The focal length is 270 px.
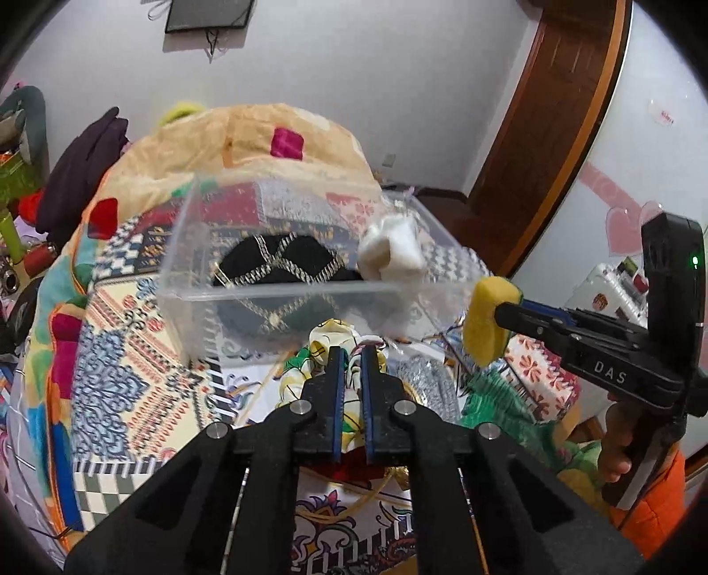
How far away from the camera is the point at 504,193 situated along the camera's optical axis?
1783mm

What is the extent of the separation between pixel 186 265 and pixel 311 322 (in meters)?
0.111

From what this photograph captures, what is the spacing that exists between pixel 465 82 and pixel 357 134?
35.45 inches

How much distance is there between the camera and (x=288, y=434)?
0.067m

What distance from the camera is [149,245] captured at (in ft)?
0.788

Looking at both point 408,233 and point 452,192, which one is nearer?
point 408,233

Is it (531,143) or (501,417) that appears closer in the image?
(501,417)

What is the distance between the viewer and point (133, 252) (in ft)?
0.725

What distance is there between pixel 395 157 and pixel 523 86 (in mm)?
1250

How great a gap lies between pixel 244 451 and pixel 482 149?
7.921 feet

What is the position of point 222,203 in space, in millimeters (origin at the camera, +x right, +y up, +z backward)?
(-148, 92, -270)

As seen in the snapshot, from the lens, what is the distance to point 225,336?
162 mm

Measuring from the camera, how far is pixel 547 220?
3.309 feet

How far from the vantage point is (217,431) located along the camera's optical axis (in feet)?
0.209

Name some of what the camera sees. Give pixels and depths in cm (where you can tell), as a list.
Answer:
- floral scarf [336, 340]
- folded beige blanket [265, 132]: 55.5 cm
- green knitted cloth [500, 398]: 19.1 cm
- white drawstring pouch [392, 252]: 18.3 cm
- clear plastic box [283, 291]

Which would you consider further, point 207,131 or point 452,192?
point 452,192

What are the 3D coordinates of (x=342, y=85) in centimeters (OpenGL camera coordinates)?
(-6.9, 109.9, -119.7)

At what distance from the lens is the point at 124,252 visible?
0.708 ft
